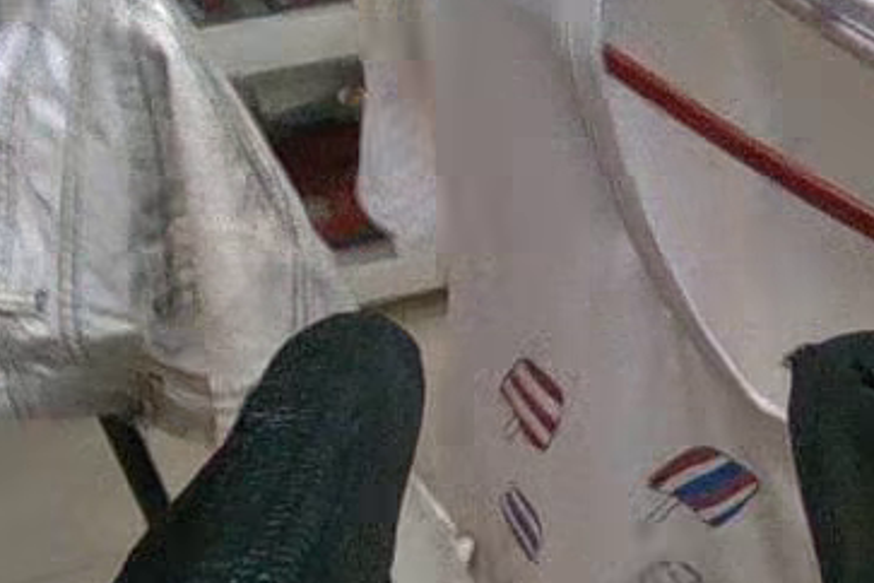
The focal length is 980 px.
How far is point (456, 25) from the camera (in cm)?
32.6
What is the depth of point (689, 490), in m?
0.318
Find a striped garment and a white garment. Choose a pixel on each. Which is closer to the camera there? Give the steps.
Striped garment: pixel (709, 483), depth: about 30.9 cm
White garment: pixel (123, 261), depth: about 43.2 cm
Compare the depths: 30.9 < 43.2
Closer to the camera: striped garment
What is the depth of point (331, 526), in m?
0.068
